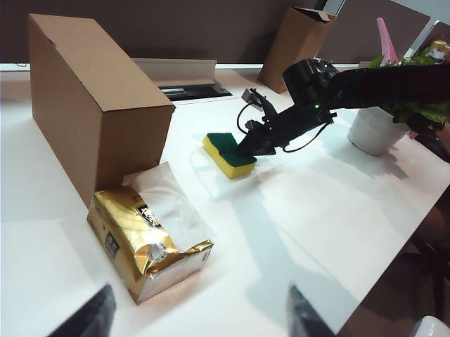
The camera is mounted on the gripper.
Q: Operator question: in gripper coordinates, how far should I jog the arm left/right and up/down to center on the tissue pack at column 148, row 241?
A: Go 9 centimeters to the left and 17 centimeters down.
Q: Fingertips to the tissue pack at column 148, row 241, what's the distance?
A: Close to 29 centimeters.
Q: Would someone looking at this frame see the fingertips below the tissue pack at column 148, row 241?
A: Yes.
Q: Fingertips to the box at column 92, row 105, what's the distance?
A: Close to 31 centimeters.
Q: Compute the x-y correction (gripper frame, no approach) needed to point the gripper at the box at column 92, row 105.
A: To line the gripper up with the box at column 92, row 105 in its own frame, it should move 14 centimeters to the left and 3 centimeters down.
